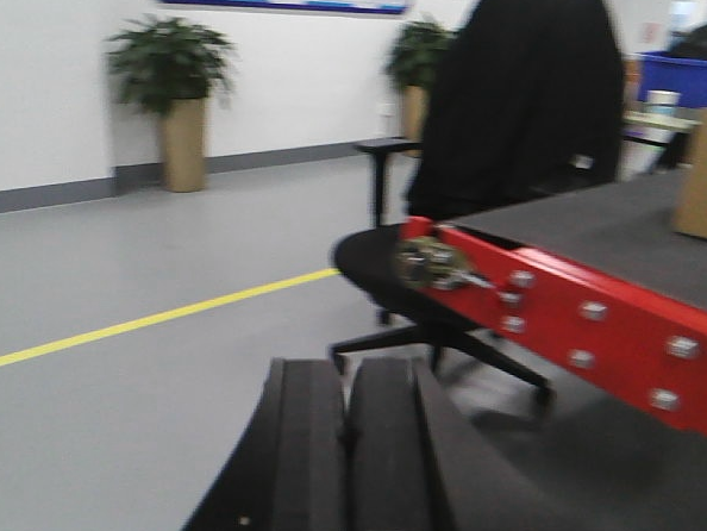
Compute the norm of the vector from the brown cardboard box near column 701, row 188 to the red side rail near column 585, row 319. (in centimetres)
32.9
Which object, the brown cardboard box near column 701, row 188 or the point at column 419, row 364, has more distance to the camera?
brown cardboard box near column 701, row 188
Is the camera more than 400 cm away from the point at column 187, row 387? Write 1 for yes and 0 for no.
0
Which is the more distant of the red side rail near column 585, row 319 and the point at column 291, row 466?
red side rail near column 585, row 319
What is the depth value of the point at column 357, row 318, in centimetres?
217.5
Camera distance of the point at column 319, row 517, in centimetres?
7.9
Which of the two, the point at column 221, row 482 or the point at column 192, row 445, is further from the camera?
point at column 192, row 445
